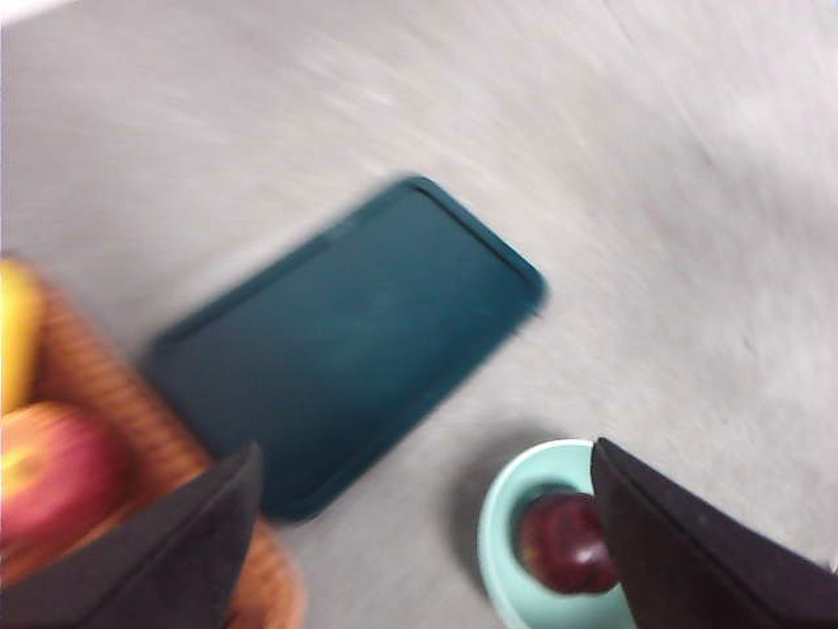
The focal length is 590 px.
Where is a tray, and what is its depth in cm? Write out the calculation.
Pixel: (346, 341)
Edges: (209, 450), (473, 216)
Size in pixels = sqrt((473 - 209)^2 + (450 - 216)^2) = 353 px
True size: about 26.7 cm
Distance = focal length * true size / size in pixels = 590 * 26.7 / 353 = 44.6 cm
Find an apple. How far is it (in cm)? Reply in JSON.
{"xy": [53, 473], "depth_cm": 29.1}
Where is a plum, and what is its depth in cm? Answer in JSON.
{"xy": [567, 545], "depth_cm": 32.2}
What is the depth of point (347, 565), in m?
0.357
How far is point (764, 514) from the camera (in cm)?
40.4
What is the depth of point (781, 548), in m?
0.081
